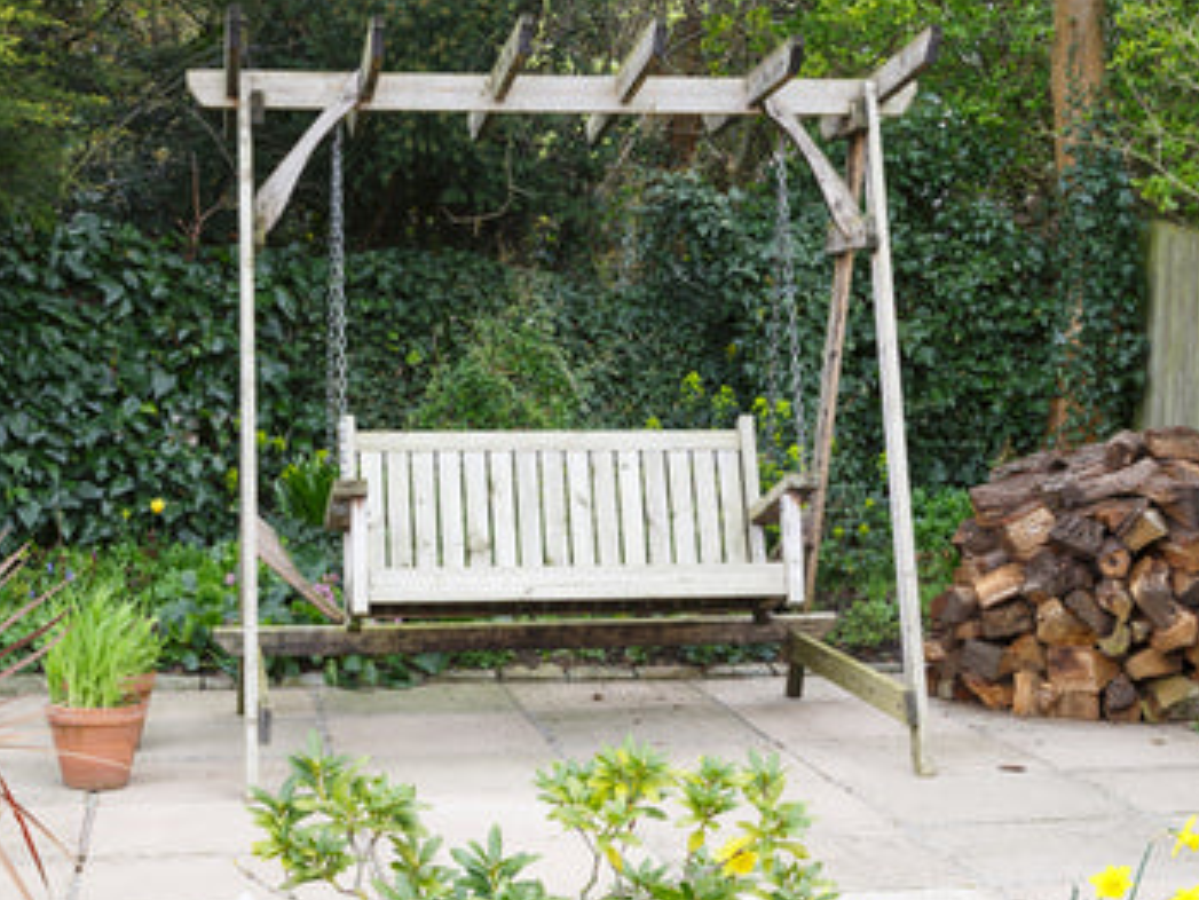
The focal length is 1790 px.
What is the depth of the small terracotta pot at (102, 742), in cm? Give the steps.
Edge pixels: (46, 716), (146, 716)
Real span ≈ 24.1 cm
Span in pixels = 146 - 46 = 100 px
Depth = focal length · real span / span in pixels = 1790 · 24.1 / 100 = 431.4 cm
